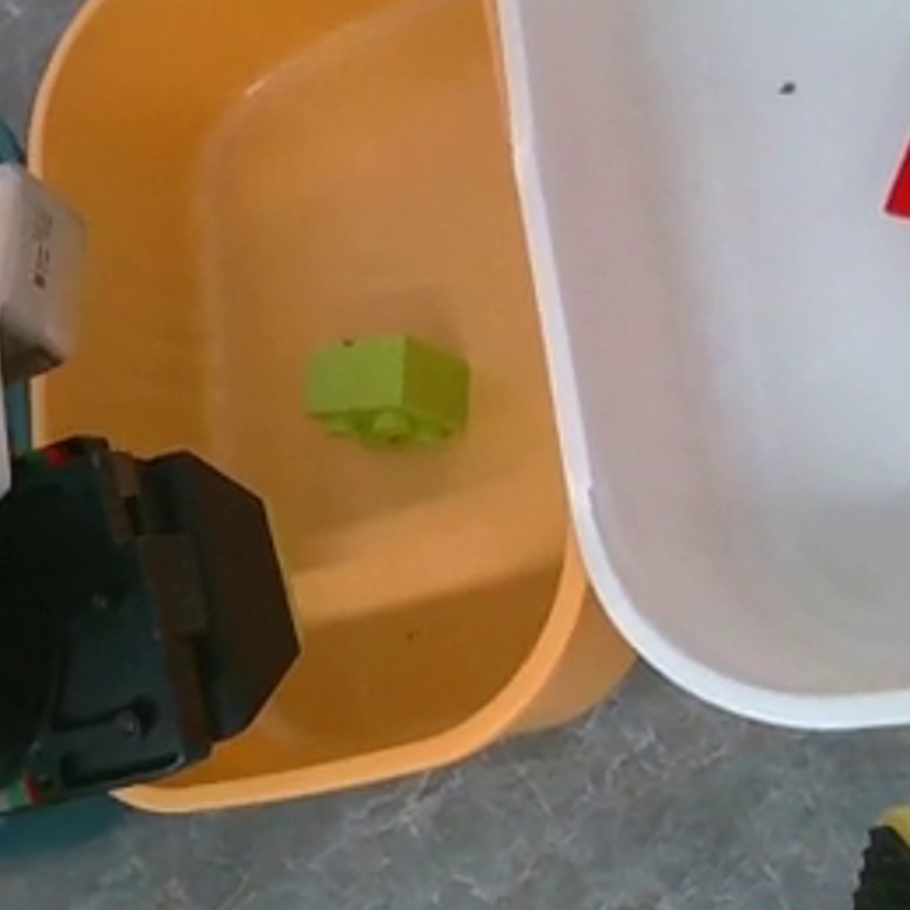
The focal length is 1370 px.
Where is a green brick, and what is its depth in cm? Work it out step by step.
Location: (393, 393)
Opposite edges: (306, 392), (467, 392)
Span in pixels = 467 - 306 = 161 px
True span ≈ 4.3 cm
Depth = focal length * true span / span in pixels = 1370 * 4.3 / 161 = 36.6 cm
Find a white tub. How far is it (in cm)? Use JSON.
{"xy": [897, 470], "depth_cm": 29.9}
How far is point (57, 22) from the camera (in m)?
0.54
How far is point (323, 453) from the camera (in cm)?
39.8
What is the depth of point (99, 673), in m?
0.25
